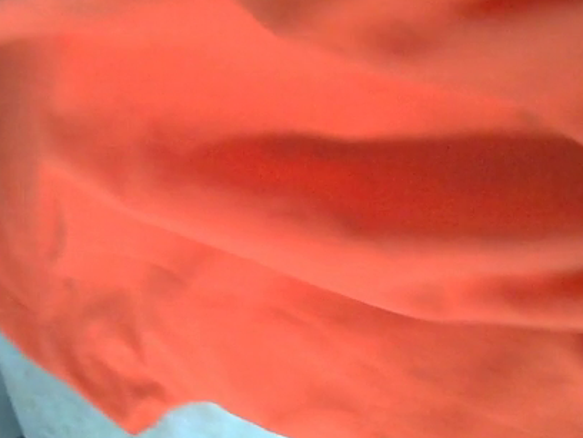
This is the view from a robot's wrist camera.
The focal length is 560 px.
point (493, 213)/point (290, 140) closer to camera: point (493, 213)
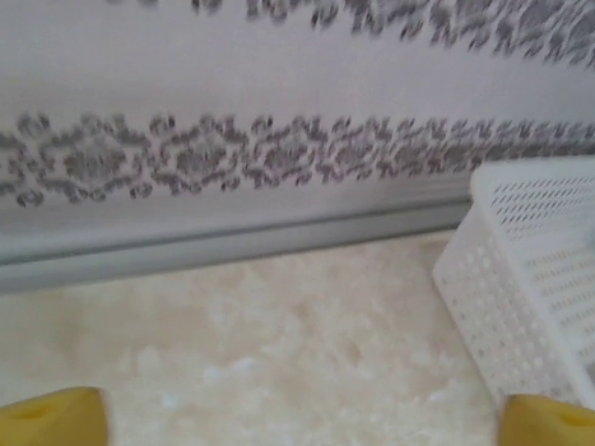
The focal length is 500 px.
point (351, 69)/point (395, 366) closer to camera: point (351, 69)
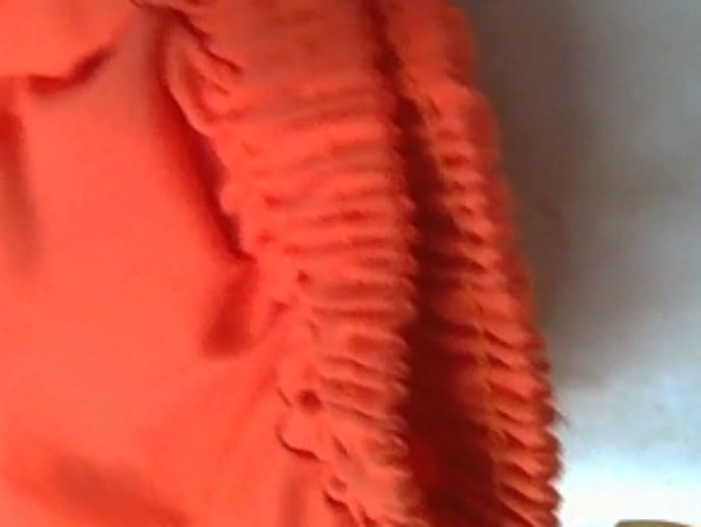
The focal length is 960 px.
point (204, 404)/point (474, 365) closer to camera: point (474, 365)
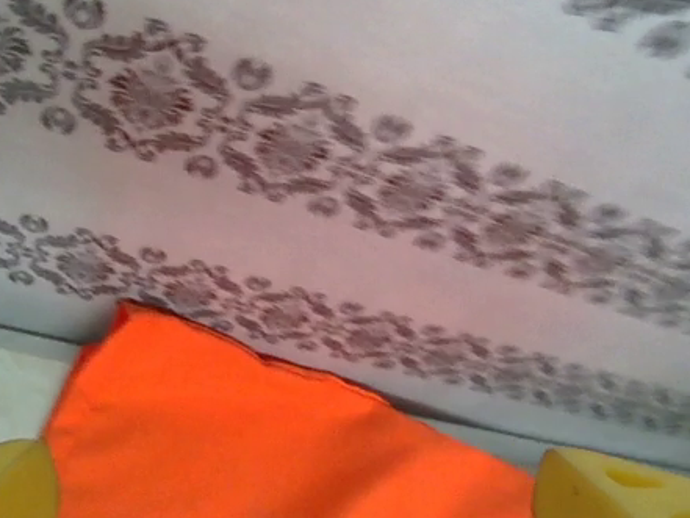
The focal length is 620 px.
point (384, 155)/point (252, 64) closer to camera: point (252, 64)
